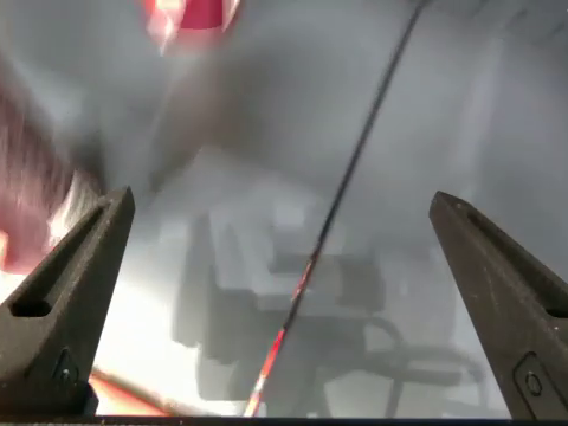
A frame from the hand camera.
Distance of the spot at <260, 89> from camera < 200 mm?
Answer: No
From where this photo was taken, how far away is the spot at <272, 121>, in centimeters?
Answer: Close to 27.0 cm.
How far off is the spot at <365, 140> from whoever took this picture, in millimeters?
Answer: Looks like 274 mm.
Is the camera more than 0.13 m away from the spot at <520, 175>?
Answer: Yes
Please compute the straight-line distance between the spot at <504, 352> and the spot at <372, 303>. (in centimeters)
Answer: About 13.6 cm.
